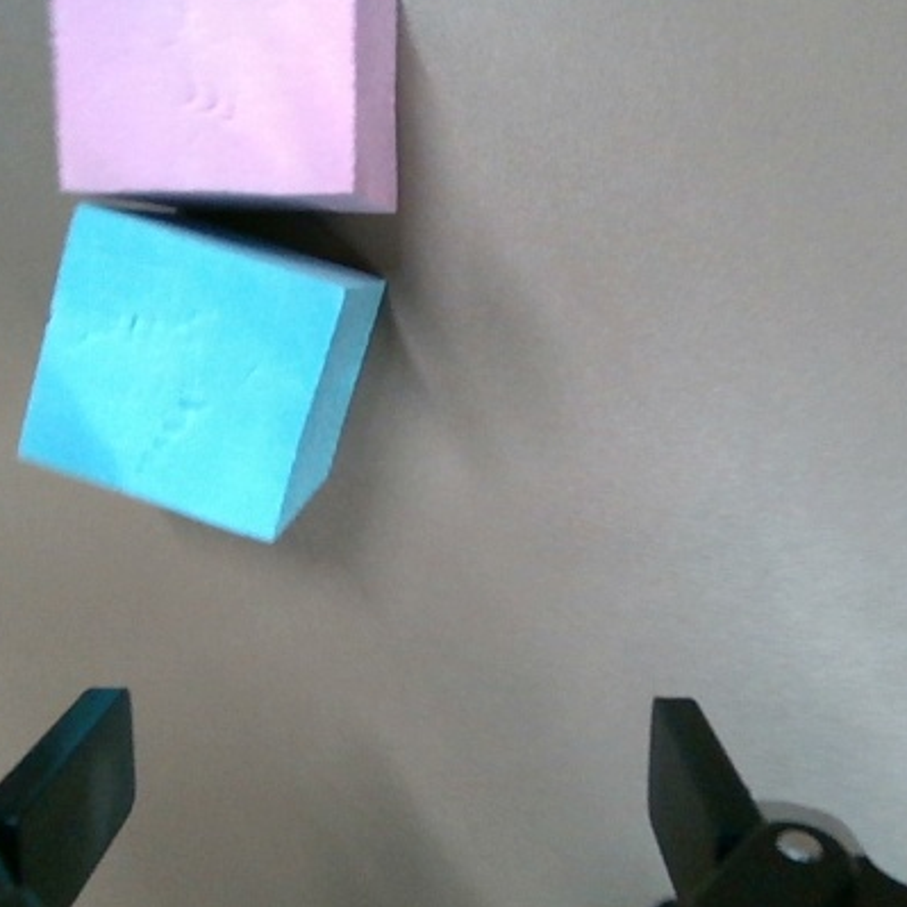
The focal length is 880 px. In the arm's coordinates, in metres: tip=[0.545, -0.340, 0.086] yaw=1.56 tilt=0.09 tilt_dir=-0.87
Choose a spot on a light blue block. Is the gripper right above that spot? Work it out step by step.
Light blue block: at (201, 348)
Where the gripper would land: (433, 579)
Gap right in the picture ≈ -0.044 m
Gap up in the picture ≈ 0.073 m
Picture right, in the arm's axes = (cos(yaw), sin(yaw)) = (cos(1.56), sin(1.56)) = (0.011, 1.000)
Picture up, in the arm's axes = (-sin(yaw), cos(yaw)) = (-1.000, 0.011)
Move = gap right · picture right + gap up · picture up = -0.044 · (0.011, 1.000) + 0.073 · (-1.000, 0.011) = (-0.073, -0.043) m
New position = tip + move = (0.545, -0.340) + (-0.073, -0.043) = (0.472, -0.383) m
Distance to move = √((-0.073)² + (-0.043)²) = 0.085 m
Lined up (within 0.02 m)? 0.085 ≥ 0.02, so no
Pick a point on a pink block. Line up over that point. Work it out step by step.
Pink block: at (221, 19)
Where the gripper would land: (433, 579)
Gap right in the picture ≈ -0.035 m
Gap up in the picture ≈ 0.139 m
Picture right, in the arm's axes = (cos(yaw), sin(yaw)) = (cos(1.56), sin(1.56)) = (0.011, 1.000)
Picture up, in the arm's axes = (-sin(yaw), cos(yaw)) = (-1.000, 0.011)
Move = gap right · picture right + gap up · picture up = -0.035 · (0.011, 1.000) + 0.139 · (-1.000, 0.011) = (-0.139, -0.033) m
New position = tip + move = (0.545, -0.340) + (-0.139, -0.033) = (0.406, -0.373) m
Distance to move = √((-0.139)² + (-0.033)²) = 0.143 m
Lined up before moving (within 0.02 m)? 0.143 ≥ 0.02, so no
